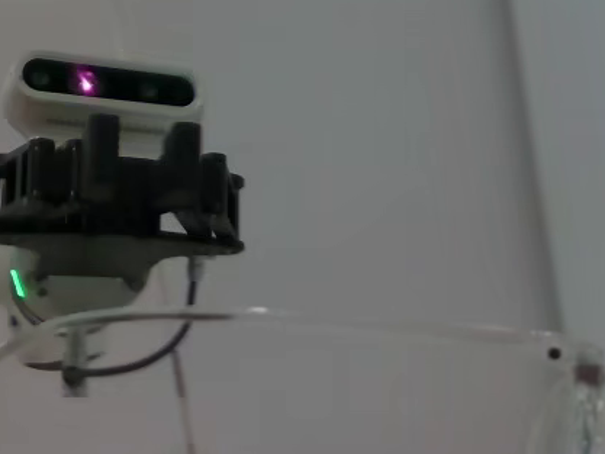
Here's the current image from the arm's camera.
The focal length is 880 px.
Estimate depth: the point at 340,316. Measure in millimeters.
~819 mm

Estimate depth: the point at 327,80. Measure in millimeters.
~807 mm

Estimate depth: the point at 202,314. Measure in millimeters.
~780 mm

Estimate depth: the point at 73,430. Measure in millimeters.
~759 mm

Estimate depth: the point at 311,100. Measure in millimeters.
~804 mm

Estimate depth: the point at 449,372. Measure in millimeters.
~843 mm

